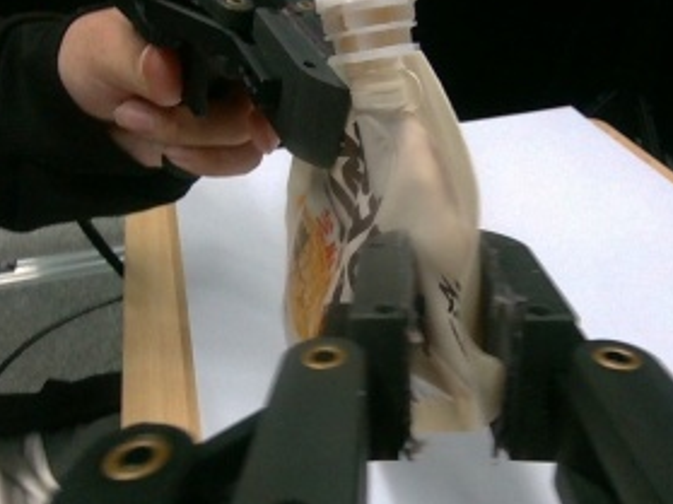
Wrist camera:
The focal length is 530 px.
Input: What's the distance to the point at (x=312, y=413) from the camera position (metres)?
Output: 0.062 metres
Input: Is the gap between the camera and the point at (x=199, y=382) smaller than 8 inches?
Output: No
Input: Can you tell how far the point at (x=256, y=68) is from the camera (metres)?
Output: 0.134 metres
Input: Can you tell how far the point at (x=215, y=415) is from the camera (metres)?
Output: 0.346 metres
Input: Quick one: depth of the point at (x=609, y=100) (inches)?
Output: 57.9 inches
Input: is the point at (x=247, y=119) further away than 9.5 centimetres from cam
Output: Yes
